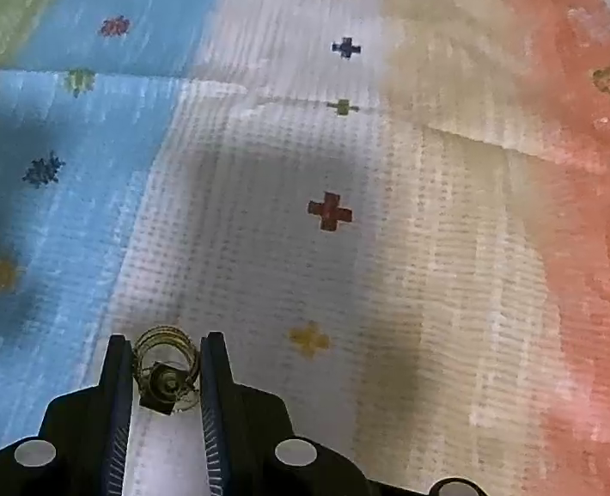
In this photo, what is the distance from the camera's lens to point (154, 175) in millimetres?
238

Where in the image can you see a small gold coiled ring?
(166, 376)

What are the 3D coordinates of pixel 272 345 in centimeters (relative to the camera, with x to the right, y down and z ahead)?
(-1.2, 3.9, 20.9)

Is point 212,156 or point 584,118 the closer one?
point 212,156

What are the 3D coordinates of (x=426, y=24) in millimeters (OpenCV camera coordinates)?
(82, -136, 306)

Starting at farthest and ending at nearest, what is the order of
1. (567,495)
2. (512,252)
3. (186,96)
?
1. (186,96)
2. (512,252)
3. (567,495)

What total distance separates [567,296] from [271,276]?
14.3 centimetres

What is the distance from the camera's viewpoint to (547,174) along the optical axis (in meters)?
0.261

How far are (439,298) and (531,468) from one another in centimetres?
8.6

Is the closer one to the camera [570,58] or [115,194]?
[115,194]

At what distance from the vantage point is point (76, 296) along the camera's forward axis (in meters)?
0.210

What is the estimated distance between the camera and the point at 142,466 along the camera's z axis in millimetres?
183

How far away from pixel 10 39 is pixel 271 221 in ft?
0.696

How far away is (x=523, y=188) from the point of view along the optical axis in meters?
0.255

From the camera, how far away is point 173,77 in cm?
26.8

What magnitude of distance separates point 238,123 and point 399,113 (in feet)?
0.276

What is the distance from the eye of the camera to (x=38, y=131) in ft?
0.815

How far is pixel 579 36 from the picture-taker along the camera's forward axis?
1.063 ft
